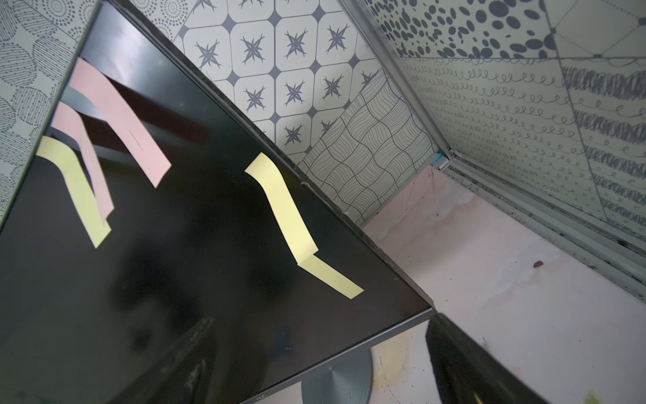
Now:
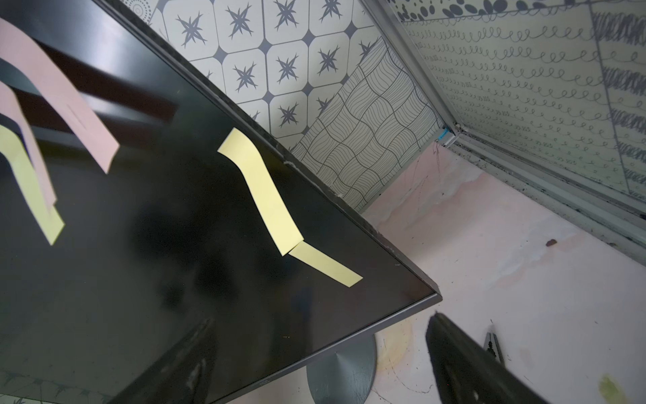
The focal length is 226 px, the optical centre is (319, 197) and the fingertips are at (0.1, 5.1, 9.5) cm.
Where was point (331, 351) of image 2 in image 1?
[327, 366]
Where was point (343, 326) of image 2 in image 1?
[342, 339]
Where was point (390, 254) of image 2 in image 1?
[389, 268]
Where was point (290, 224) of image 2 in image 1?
[307, 238]
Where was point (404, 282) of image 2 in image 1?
[401, 297]
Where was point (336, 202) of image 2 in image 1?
[344, 219]
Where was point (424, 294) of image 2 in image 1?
[419, 308]
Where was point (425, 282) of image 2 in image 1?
[421, 296]
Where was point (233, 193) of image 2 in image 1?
[251, 208]
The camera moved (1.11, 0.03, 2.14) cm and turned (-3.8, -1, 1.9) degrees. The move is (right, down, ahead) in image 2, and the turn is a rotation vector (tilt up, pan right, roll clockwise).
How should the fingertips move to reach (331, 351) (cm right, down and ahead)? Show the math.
In image 1: (327, 366)
Lens distortion: small
Without the rotation = (327, 366) rotated by (3.8, 1, -1.9) degrees = (336, 343)
Disparity in y = 343 − 351 = -8 px, too small to triangulate
Depth ≈ 30.8 cm
Right of the camera ≈ 1.6 cm
Down from the camera ≈ 19.6 cm
Offset = (right, down, depth) − fingertips = (1.6, 19.6, 30.8) − (0.1, 5.1, 9.5) = (1.5, 14.5, 21.3) cm
Between the fingers? no
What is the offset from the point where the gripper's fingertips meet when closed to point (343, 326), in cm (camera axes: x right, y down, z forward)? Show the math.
In image 1: (342, 339)
Lens distortion: small
Without the rotation = (342, 339) rotated by (3.8, 1, -1.9) degrees = (349, 318)
Disparity in y = 318 − 326 = -8 px, too small to triangulate
Depth ≈ 27.3 cm
Right of the camera ≈ 2.9 cm
Down from the camera ≈ 14.5 cm
Offset = (right, down, depth) − fingertips = (2.9, 14.5, 27.3) − (0.1, 5.1, 9.5) = (2.8, 9.4, 17.8) cm
Between the fingers? no
